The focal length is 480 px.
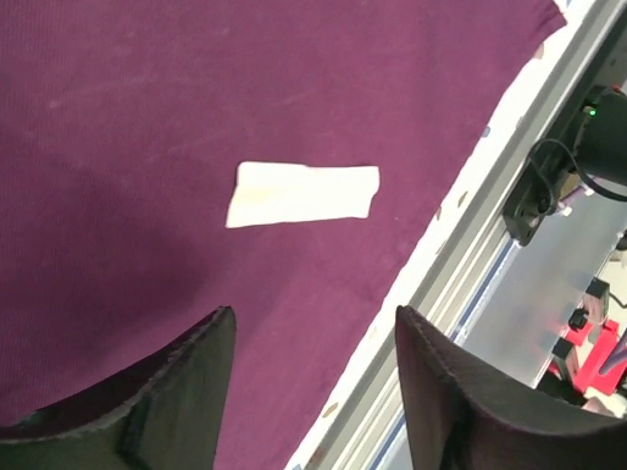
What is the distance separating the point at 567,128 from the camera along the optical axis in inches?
13.32

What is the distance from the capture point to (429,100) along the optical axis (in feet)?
0.698

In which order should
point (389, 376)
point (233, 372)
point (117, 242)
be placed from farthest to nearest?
point (389, 376), point (233, 372), point (117, 242)

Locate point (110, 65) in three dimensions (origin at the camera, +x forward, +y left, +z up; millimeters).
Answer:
(114, 48, 40)

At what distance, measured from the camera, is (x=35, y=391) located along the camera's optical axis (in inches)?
5.33

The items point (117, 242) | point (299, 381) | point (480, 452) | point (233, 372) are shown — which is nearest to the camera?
point (480, 452)

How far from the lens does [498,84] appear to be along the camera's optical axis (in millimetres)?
251

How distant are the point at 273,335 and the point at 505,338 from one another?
0.369 m

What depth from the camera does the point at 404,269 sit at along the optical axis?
0.270 metres

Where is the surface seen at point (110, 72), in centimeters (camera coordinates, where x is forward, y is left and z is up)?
(11.5, 4.8, 3.8)

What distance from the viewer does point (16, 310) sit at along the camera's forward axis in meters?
0.123

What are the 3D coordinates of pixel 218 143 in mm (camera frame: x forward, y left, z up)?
(144, 28, 27)

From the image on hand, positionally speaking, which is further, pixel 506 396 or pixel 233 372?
pixel 233 372

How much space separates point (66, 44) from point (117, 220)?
0.045 meters

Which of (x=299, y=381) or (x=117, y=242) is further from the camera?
(x=299, y=381)

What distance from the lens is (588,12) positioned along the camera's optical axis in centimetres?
31.0

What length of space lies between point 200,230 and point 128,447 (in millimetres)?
90

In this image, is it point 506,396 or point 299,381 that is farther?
point 299,381

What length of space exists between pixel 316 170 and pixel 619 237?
0.758 metres

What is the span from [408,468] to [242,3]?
412 mm

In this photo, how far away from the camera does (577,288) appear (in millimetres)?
668

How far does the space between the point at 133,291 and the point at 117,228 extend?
0.072 feet

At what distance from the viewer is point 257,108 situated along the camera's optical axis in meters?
0.149
